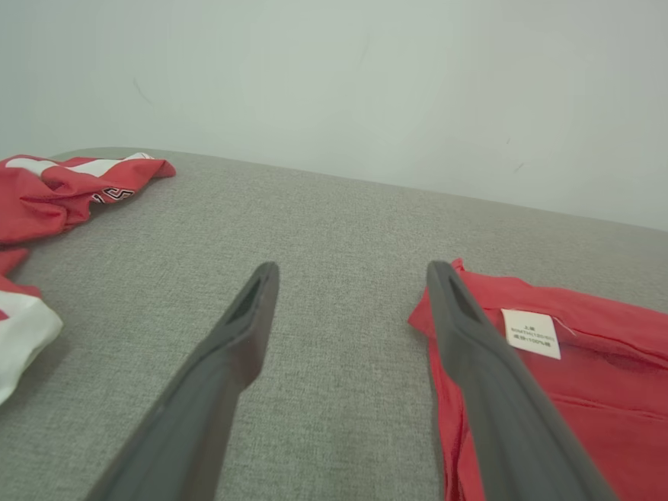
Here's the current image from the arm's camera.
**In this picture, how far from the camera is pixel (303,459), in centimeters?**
15.3 cm

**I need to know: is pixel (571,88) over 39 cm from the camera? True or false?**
true

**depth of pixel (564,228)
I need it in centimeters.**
37.2 cm

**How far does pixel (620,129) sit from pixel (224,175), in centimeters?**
57.0 cm

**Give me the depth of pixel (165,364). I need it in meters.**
0.182 m

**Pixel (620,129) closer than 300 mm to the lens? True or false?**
false

